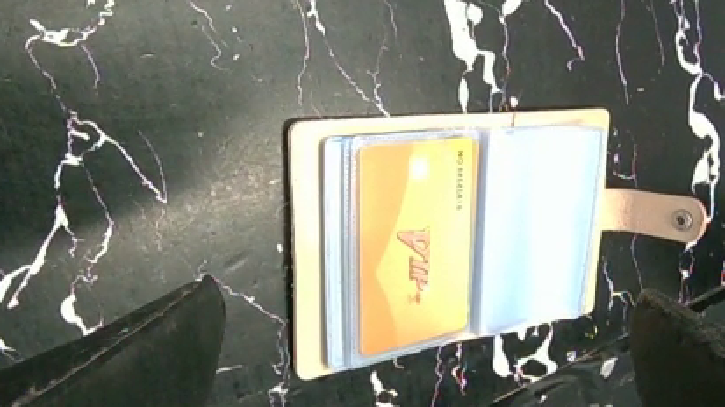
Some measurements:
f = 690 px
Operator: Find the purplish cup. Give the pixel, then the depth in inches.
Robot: I can't tell, because I don't see any purplish cup.
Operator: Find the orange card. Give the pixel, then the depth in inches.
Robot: x=415, y=244, 11.0 inches
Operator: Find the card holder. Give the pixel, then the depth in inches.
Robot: x=313, y=244, 10.3 inches
